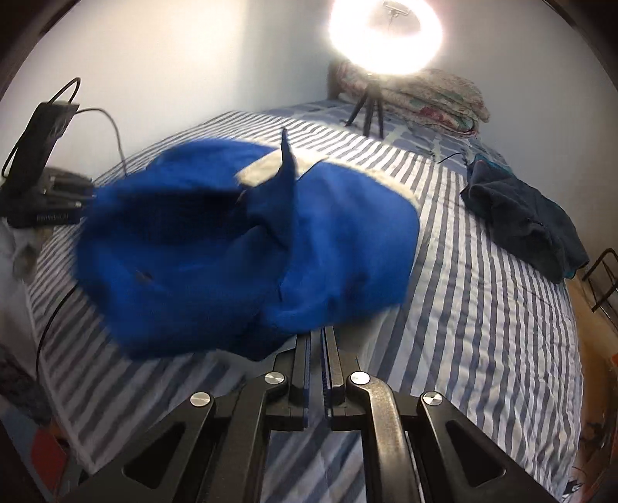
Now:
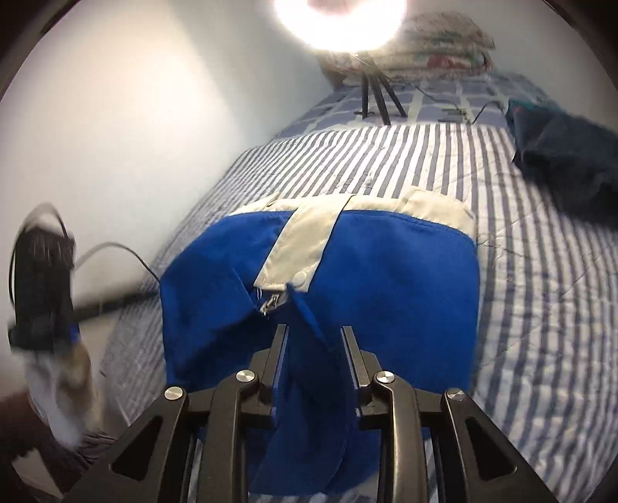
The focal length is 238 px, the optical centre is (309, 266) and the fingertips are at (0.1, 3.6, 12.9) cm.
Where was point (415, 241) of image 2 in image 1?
[376, 193]
